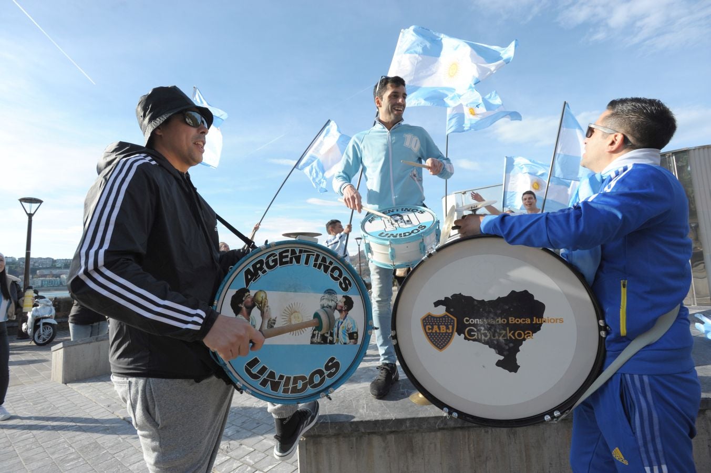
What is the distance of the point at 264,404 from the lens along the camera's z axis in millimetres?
4703

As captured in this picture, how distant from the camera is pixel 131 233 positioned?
1353 mm

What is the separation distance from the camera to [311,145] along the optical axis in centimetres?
1027

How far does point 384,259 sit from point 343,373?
41.0 inches

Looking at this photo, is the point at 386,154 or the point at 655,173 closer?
the point at 655,173

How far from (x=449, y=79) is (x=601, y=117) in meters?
5.71

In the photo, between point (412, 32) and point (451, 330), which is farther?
point (412, 32)

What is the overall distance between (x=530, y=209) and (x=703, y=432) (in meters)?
5.14

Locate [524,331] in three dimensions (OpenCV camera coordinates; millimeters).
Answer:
(811, 457, 1805)

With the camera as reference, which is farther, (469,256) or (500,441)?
(500,441)

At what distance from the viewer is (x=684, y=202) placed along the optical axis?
5.38 ft

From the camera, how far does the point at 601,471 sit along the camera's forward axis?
1735mm

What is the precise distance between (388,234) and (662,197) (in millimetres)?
1510

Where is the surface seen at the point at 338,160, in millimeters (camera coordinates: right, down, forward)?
(-520, -2295, 11297)

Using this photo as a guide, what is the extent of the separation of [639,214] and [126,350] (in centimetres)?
214

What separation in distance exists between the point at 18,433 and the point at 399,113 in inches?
213

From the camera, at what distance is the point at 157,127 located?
1.80 metres

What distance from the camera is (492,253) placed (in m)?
1.84

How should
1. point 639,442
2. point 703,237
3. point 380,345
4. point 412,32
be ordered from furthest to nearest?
1. point 703,237
2. point 412,32
3. point 380,345
4. point 639,442

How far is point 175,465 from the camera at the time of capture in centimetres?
150

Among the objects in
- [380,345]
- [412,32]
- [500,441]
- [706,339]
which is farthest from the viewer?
[412,32]

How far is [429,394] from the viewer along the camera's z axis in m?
1.85

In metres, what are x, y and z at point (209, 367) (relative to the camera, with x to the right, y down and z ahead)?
(-0.62, 0.56, 1.61)
